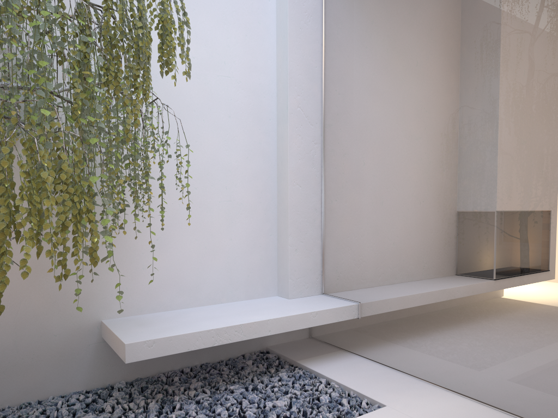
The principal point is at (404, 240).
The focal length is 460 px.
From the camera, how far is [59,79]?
2.62m

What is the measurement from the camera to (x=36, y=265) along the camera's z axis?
2594 mm

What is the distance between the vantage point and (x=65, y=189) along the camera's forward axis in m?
1.47

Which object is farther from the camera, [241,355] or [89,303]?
[241,355]

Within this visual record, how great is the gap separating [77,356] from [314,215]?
5.69 feet

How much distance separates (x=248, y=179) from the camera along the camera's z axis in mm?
3391

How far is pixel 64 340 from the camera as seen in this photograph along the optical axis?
2702mm

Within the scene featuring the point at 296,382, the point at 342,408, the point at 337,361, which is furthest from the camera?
the point at 337,361

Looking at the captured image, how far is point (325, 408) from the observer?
98.8 inches

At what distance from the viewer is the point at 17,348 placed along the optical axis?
256 centimetres

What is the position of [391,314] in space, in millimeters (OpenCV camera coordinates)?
(-99, 491, 3023)

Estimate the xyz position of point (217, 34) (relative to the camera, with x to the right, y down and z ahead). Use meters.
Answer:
(-1.35, -1.43, 3.18)

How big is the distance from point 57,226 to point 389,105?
2.00 meters

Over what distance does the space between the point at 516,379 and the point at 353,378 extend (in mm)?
1058

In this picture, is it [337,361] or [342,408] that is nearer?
[342,408]

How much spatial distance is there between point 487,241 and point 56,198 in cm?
181

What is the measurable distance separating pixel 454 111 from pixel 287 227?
1.57 meters

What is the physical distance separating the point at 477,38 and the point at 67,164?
1914mm

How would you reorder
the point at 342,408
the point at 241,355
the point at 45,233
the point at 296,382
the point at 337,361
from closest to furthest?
1. the point at 45,233
2. the point at 342,408
3. the point at 296,382
4. the point at 337,361
5. the point at 241,355

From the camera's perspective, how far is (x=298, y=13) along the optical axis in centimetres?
338

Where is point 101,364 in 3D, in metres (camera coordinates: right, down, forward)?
(-1.88, 0.77, 2.83)

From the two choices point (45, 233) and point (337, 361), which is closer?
point (45, 233)

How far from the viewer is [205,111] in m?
3.16
